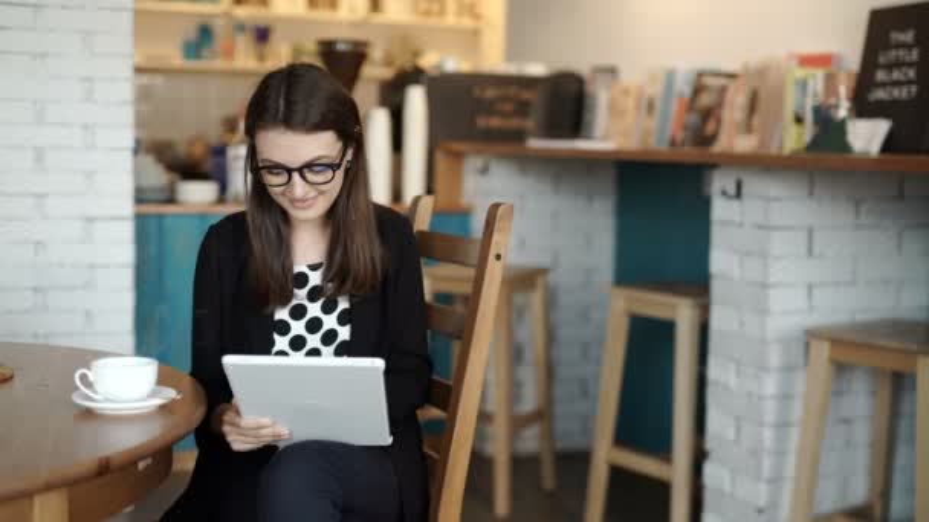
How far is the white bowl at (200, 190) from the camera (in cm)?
393.9
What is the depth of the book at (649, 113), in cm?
401.2
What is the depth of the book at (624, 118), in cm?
418.4
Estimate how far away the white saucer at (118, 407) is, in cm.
164.7
